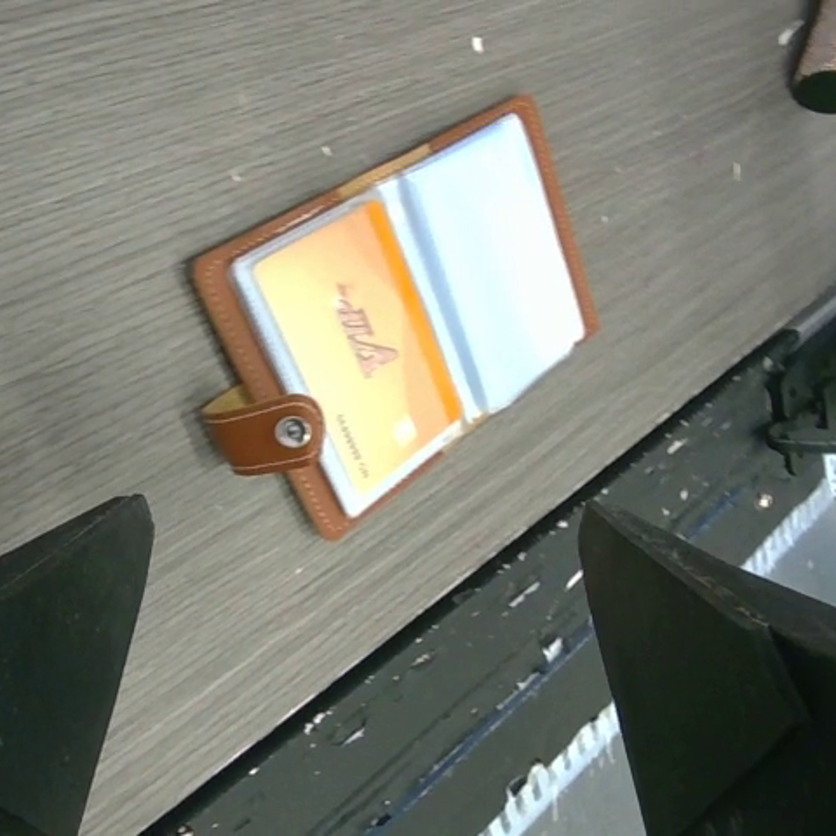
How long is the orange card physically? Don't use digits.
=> Nine centimetres.
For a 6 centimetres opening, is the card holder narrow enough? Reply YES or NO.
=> NO.
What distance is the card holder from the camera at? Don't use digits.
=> Twenty-six centimetres.
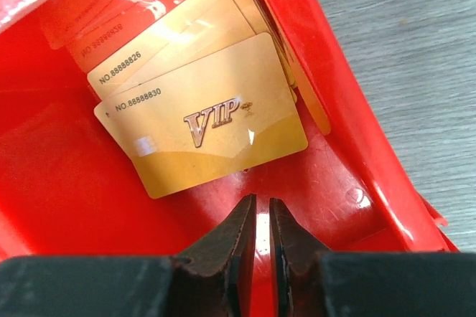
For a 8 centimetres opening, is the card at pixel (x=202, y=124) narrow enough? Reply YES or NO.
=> YES.
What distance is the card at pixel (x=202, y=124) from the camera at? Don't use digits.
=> Fifteen centimetres.
